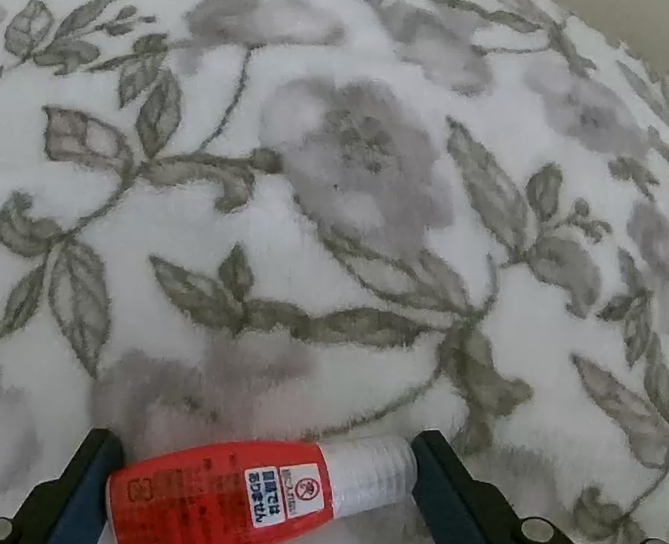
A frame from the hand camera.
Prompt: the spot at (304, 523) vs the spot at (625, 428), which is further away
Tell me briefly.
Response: The spot at (625, 428) is deeper.

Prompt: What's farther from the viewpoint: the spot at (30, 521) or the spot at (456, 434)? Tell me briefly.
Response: It's the spot at (456, 434).

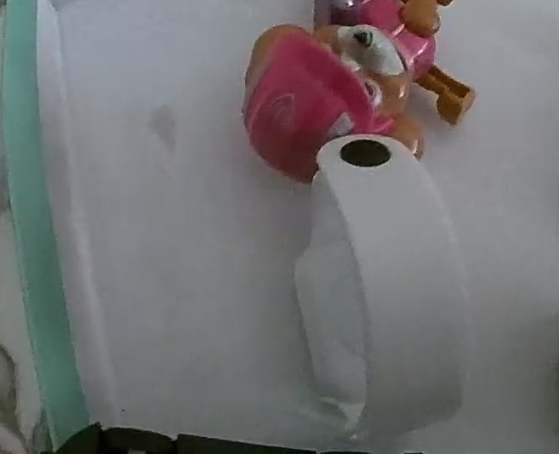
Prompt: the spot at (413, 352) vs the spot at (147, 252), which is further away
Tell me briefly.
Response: The spot at (147, 252) is deeper.

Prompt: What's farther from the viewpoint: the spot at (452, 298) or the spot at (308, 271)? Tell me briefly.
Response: It's the spot at (308, 271).

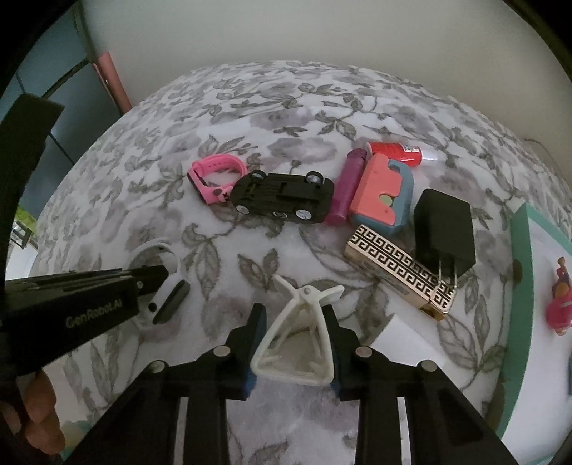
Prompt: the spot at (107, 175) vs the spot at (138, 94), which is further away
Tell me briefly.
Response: The spot at (138, 94) is deeper.

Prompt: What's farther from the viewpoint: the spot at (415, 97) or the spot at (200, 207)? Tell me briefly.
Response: It's the spot at (415, 97).

